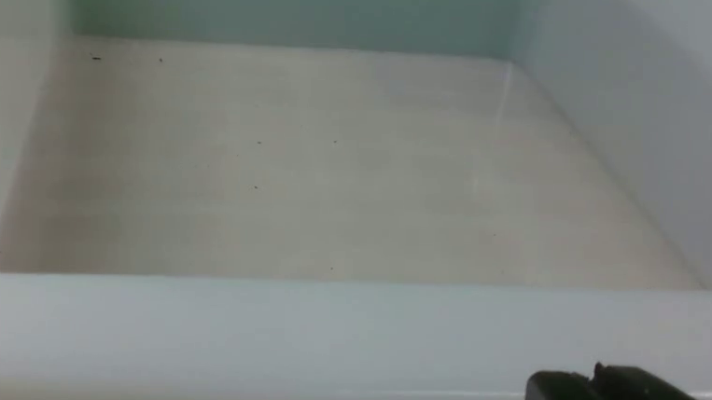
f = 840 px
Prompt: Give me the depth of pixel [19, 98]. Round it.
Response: Maybe 0.43 meters.

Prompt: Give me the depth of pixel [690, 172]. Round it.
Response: Maybe 0.44 meters.

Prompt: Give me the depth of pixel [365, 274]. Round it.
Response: Maybe 0.40 meters.

